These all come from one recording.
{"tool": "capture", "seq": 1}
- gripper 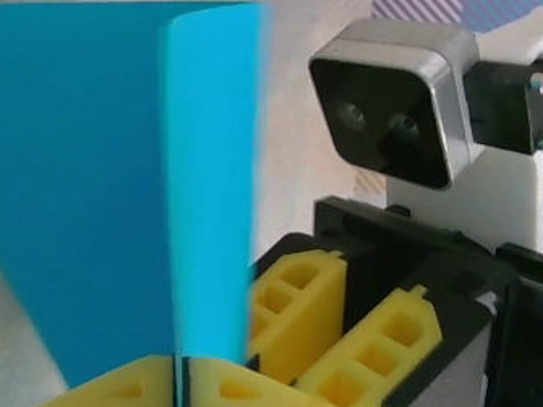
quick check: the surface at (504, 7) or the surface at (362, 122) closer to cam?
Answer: surface at (362, 122)
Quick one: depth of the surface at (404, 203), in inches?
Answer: 8.7
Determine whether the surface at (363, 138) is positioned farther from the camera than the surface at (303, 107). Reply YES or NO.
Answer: NO.
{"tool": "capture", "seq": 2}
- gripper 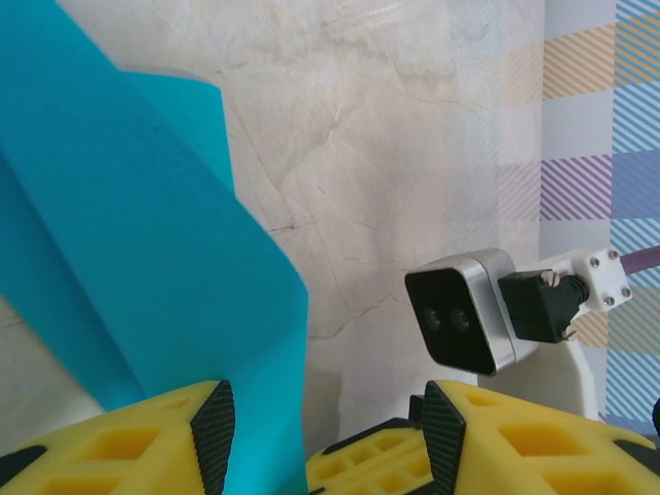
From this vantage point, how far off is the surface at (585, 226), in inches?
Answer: 21.7
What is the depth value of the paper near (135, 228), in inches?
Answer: 3.8
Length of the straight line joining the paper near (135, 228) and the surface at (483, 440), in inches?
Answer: 3.4
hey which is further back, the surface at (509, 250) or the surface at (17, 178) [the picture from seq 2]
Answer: surface at (509, 250)
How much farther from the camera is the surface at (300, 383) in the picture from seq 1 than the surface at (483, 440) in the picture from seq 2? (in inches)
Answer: 3.9
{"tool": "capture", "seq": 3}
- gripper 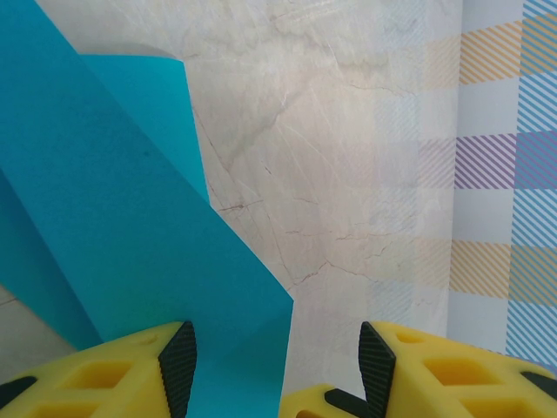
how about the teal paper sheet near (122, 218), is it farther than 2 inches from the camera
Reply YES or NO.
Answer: YES.
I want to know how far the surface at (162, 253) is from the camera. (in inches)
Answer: 3.6
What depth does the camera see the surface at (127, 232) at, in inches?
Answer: 3.4
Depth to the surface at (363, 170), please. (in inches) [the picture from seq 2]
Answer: 7.5
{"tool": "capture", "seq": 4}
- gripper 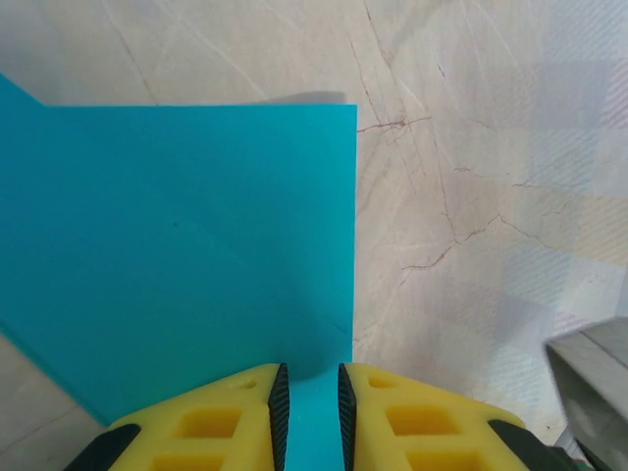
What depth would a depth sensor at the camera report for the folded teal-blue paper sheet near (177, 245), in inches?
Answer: 2.7
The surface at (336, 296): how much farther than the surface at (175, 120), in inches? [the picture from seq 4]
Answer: 1.5
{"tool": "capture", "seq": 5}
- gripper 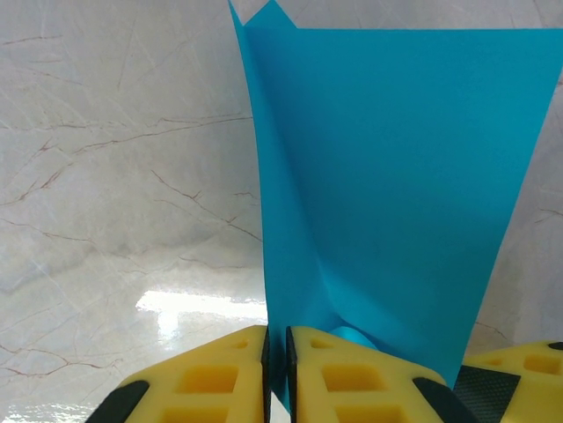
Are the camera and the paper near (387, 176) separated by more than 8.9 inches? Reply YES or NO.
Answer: NO.
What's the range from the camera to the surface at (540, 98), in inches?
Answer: 4.5
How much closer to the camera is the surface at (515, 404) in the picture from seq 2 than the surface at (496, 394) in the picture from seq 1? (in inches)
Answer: 5.0
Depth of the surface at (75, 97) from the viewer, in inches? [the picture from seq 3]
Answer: 3.1
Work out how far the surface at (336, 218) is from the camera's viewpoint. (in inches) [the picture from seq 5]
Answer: 4.8
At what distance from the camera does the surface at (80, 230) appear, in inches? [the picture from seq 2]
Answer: 3.5
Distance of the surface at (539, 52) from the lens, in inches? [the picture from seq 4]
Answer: 6.2
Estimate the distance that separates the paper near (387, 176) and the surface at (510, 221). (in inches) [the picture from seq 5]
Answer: 2.1
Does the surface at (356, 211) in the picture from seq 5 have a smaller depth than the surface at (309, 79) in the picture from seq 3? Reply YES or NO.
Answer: YES.
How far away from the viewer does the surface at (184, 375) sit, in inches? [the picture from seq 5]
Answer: 2.6
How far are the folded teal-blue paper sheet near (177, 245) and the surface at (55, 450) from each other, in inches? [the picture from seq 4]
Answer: 1.5
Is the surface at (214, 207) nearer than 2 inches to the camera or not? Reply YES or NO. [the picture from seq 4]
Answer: NO.
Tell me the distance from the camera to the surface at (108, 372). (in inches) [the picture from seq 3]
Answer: 2.8
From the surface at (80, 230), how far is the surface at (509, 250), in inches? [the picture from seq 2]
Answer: 15.7
